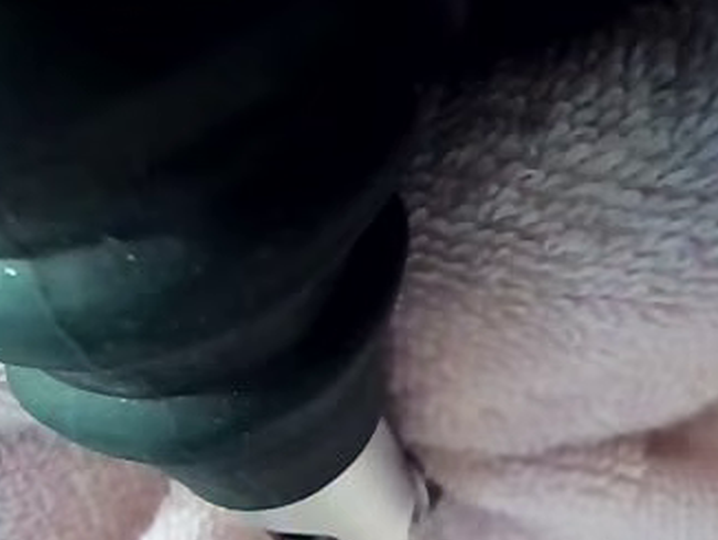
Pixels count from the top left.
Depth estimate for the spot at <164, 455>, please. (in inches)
2.5in

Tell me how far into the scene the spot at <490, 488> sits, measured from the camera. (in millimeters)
85mm

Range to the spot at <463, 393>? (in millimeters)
72mm

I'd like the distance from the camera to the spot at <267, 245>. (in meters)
0.057m

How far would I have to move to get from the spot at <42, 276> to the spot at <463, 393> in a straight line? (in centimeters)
4.1cm

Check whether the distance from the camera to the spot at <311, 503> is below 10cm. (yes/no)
yes

